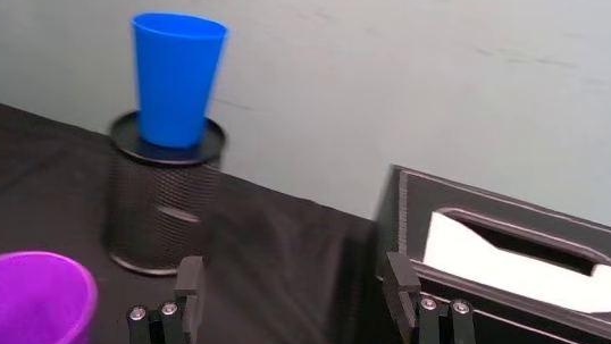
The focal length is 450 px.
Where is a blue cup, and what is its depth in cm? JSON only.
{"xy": [175, 81], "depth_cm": 28.2}
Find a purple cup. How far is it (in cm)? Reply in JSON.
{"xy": [8, 326], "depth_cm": 21.5}
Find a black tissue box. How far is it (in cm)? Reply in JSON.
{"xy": [513, 269], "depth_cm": 25.7}
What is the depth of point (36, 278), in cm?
21.2
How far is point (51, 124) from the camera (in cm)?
49.3
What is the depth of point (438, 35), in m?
0.648
